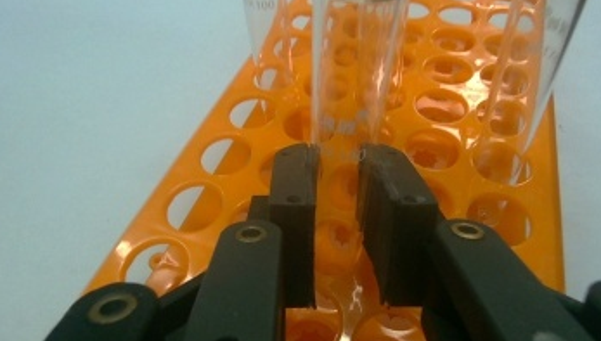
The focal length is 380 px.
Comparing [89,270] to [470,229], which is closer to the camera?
[470,229]

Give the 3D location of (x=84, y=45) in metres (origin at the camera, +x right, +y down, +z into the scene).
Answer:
(-0.155, -0.089, 0.273)

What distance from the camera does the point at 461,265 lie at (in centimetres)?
6.4

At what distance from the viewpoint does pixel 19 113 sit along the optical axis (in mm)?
230

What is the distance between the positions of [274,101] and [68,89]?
0.168 m

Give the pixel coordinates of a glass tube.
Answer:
(355, 57)

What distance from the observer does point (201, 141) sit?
13.9 cm

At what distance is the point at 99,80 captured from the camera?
0.808 feet

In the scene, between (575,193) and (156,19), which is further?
(156,19)

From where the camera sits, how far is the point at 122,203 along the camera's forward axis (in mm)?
184

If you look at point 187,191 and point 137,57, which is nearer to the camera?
point 187,191

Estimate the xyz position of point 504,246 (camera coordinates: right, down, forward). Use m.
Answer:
(0.038, 0.014, 0.069)

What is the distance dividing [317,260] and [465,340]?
0.037 metres

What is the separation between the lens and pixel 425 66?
0.527 feet

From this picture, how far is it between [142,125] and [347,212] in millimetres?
166

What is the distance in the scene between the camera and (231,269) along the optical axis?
65mm

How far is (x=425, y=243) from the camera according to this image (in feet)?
0.253

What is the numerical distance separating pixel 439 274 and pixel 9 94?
0.280 metres
